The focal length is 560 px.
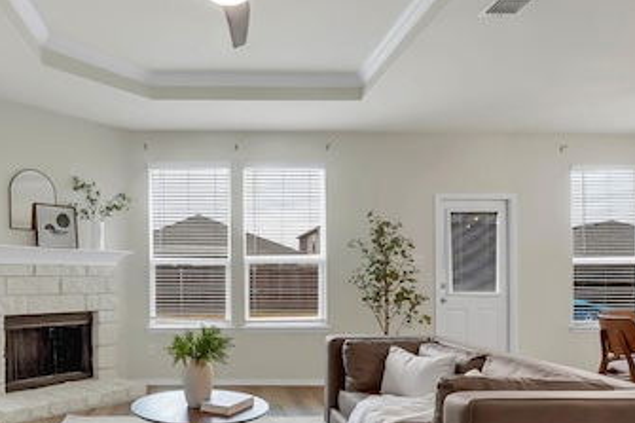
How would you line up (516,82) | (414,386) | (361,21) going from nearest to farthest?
(414,386), (361,21), (516,82)

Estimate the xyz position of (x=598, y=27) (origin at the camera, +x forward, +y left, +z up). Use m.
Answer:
(4.19, -1.72, 1.13)

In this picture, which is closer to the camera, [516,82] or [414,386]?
[414,386]

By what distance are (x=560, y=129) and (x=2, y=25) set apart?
5.59 m

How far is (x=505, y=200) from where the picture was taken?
22.1ft

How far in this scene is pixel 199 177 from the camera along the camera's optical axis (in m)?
6.00

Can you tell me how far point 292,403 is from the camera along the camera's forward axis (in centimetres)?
502

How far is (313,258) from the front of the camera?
6188mm

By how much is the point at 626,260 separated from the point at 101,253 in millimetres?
5715

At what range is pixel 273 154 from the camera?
20.3 feet

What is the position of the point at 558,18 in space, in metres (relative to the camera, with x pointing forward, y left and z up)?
(4.00, -1.41, 1.15)

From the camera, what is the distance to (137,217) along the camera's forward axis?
18.9 feet

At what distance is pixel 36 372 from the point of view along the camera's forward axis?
474 centimetres

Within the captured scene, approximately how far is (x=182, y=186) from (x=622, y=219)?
4.88 metres

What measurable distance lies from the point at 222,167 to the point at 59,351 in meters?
2.54

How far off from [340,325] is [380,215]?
1.27 m

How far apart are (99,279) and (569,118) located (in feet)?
16.1

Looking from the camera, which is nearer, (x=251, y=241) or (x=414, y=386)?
(x=414, y=386)

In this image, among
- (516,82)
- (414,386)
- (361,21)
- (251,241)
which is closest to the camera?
(414,386)

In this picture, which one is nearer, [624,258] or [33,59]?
[33,59]

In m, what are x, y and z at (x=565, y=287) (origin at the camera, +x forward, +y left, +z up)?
(6.75, -2.62, -0.87)

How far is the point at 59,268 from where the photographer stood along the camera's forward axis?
4881 millimetres

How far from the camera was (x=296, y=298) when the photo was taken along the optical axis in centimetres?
613
